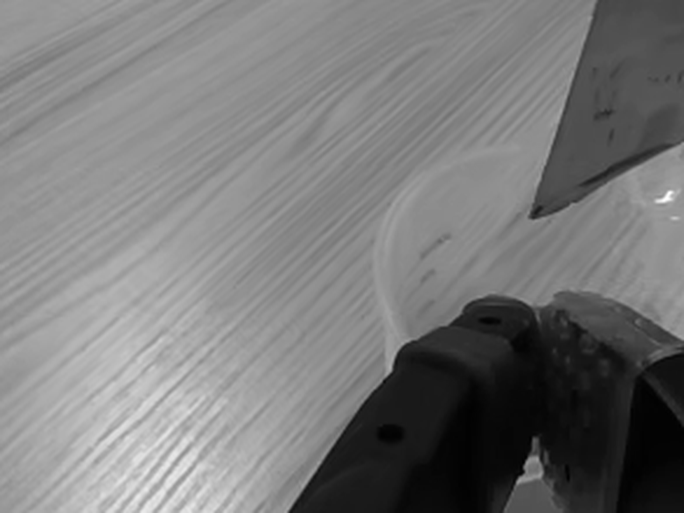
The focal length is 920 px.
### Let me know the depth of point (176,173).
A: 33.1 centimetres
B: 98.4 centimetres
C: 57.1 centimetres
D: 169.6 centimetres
A

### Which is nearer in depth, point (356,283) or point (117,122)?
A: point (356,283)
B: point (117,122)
A

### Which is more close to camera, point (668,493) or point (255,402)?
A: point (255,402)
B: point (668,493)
B

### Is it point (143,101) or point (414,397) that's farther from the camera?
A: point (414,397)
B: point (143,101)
B

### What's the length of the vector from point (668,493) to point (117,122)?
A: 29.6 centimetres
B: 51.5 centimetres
A

